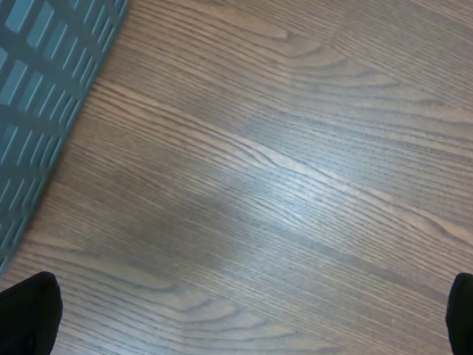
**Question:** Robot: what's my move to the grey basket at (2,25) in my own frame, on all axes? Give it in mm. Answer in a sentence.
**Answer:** Go 122 mm left, 54 mm up and 122 mm forward.

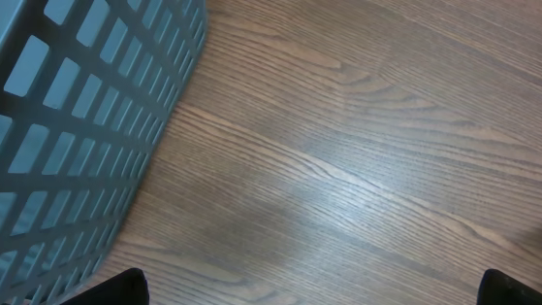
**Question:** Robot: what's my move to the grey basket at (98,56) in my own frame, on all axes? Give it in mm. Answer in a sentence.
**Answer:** Go 119 mm left, 55 mm up and 118 mm forward.

